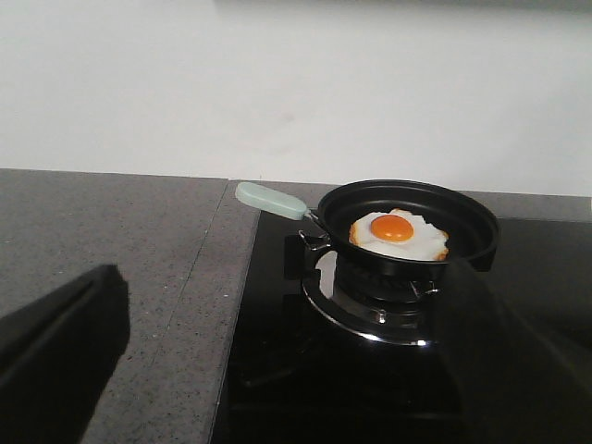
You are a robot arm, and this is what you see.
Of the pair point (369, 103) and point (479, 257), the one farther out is point (369, 103).
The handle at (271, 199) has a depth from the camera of 39.1 centimeters.
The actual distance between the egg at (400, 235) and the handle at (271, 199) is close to 12.3 centimeters.
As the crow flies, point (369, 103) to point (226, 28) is 22.4 centimeters.
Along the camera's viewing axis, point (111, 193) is 65.0 centimeters out.
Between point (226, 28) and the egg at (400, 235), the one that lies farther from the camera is point (226, 28).
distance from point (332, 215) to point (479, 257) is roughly 14.5 centimeters
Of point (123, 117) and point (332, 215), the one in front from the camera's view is point (332, 215).
